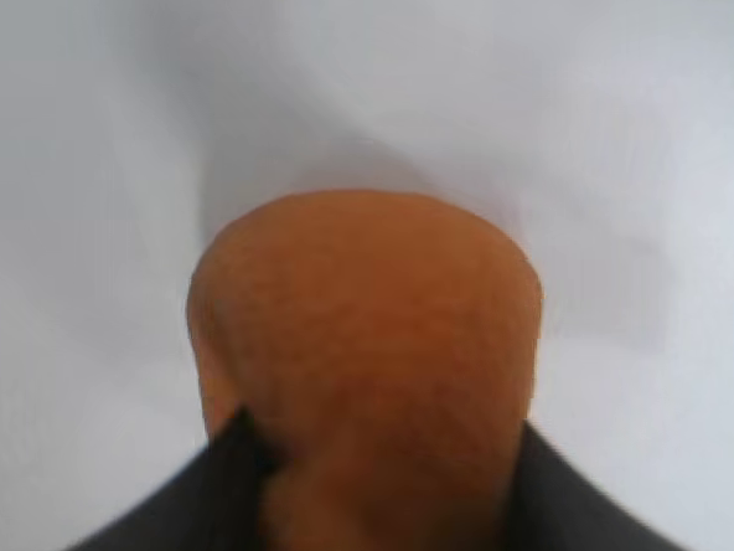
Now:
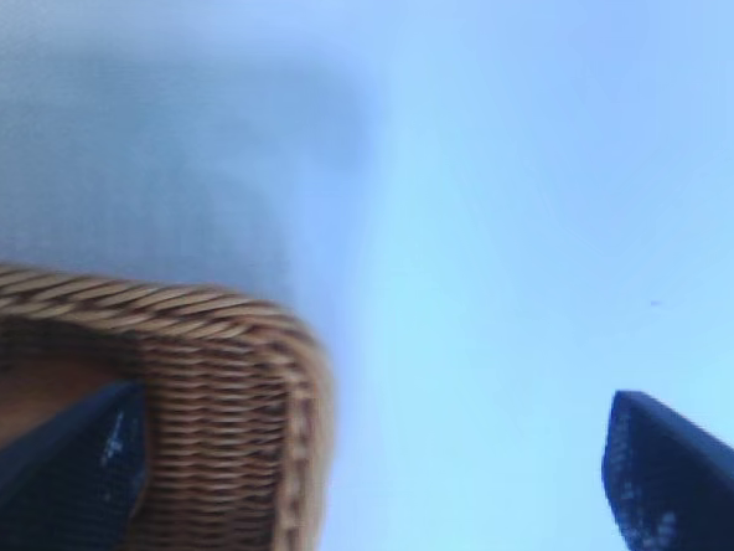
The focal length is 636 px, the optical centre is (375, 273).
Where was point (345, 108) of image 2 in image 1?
out of view
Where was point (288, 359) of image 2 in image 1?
out of view
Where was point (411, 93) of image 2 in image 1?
out of view
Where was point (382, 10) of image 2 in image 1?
out of view
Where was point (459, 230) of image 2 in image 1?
out of view
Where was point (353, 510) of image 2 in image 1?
out of view
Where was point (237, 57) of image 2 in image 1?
out of view
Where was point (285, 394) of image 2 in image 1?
out of view
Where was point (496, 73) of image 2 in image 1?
out of view
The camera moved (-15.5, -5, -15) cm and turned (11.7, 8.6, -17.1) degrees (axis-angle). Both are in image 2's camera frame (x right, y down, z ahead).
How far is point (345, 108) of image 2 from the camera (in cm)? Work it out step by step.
Same point in image 1: out of view, so can't triangulate
Estimated depth ≈ 28.1 cm
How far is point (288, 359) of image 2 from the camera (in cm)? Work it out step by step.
Same point in image 1: out of view, so can't triangulate
Estimated depth ≈ 27.9 cm
